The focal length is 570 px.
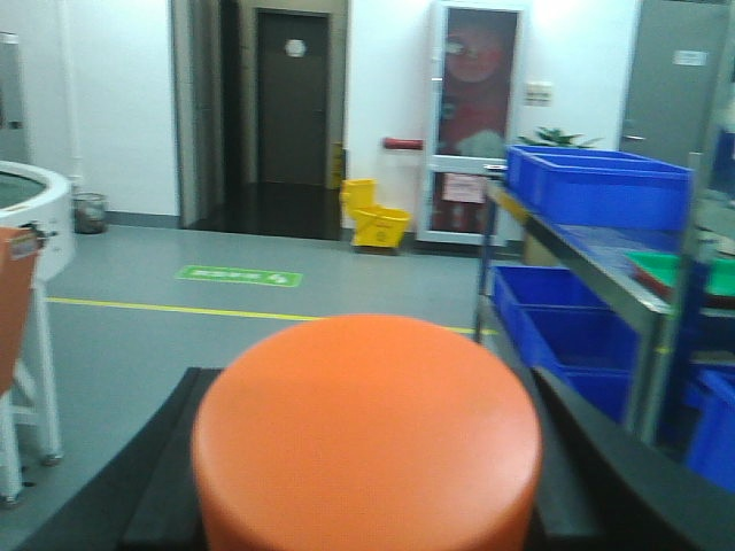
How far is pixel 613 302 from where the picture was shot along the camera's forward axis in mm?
1115

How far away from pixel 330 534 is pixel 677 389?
1.010 metres

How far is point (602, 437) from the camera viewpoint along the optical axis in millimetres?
86

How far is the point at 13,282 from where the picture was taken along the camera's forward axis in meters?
1.457

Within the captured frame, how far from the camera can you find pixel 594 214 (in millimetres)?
1670

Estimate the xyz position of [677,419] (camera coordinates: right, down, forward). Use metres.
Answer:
(0.508, 0.267, 0.937)

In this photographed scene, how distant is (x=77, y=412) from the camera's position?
2120mm

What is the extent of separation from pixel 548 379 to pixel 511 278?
232.5cm

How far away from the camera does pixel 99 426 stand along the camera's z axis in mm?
2051

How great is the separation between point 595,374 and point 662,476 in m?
1.555

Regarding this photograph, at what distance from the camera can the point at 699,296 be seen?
876 millimetres

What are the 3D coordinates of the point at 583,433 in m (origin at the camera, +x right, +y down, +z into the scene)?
(0.033, 0.027, 0.088)

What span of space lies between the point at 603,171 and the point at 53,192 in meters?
1.703

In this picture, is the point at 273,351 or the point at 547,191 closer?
the point at 273,351

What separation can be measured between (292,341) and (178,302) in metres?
3.324

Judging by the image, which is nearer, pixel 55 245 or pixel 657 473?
pixel 657 473

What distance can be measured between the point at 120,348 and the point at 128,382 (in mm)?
355

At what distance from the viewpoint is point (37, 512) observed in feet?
5.358

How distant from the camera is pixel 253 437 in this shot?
0.075 m

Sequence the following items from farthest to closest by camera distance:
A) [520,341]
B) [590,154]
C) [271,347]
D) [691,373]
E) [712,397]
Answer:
[590,154], [520,341], [691,373], [712,397], [271,347]

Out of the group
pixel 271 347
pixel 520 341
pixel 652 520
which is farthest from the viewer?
pixel 520 341

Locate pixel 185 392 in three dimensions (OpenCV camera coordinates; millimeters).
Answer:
(-32, 24, 101)

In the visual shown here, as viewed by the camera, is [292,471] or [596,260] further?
[596,260]
